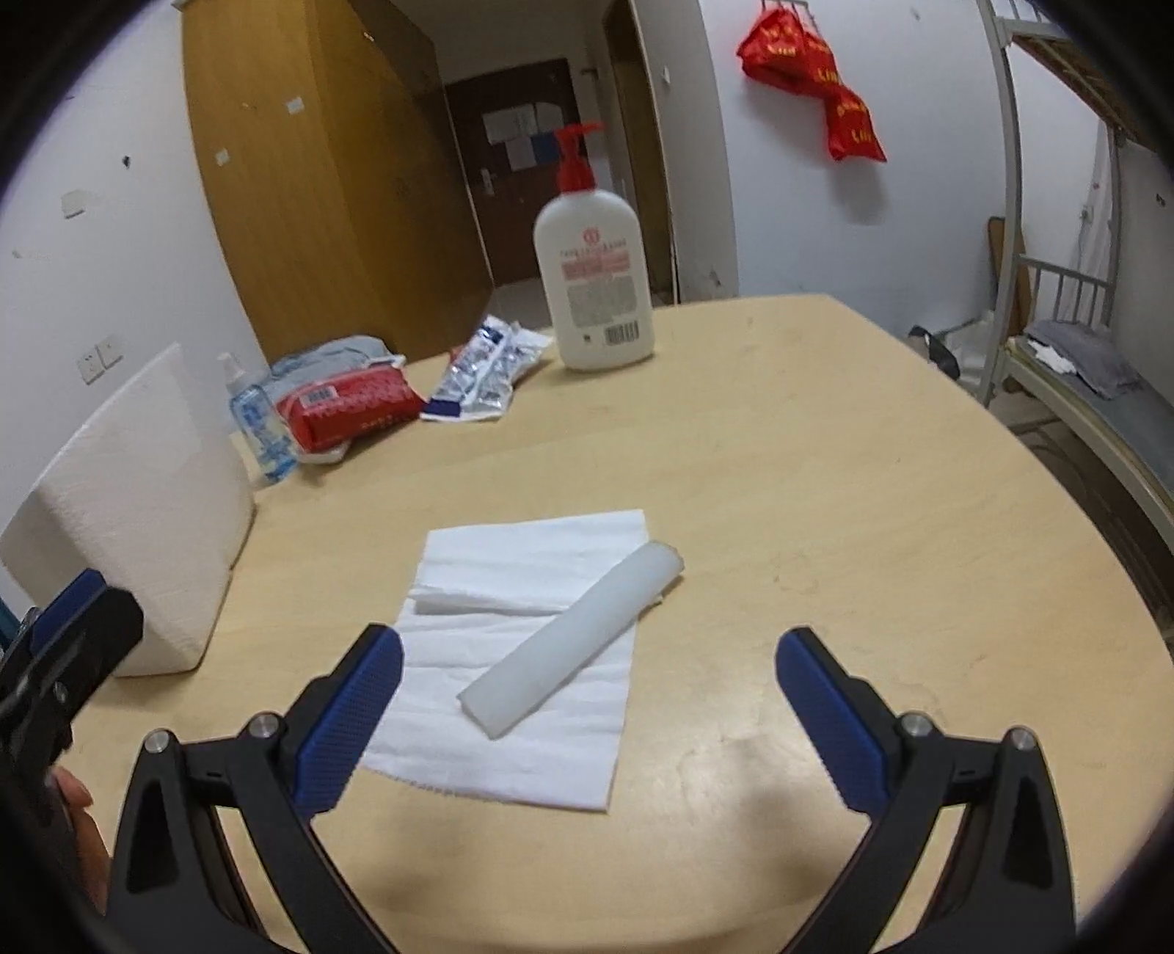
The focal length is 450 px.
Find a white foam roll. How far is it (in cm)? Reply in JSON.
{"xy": [569, 650], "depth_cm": 17.0}
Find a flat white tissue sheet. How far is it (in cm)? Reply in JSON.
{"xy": [512, 742], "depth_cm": 14.9}
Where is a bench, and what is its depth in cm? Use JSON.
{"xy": [844, 478], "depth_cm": 22.2}
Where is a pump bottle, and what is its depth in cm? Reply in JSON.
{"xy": [593, 278], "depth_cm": 30.6}
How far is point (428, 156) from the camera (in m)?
2.043
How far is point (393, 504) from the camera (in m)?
0.278
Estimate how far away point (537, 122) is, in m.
2.743
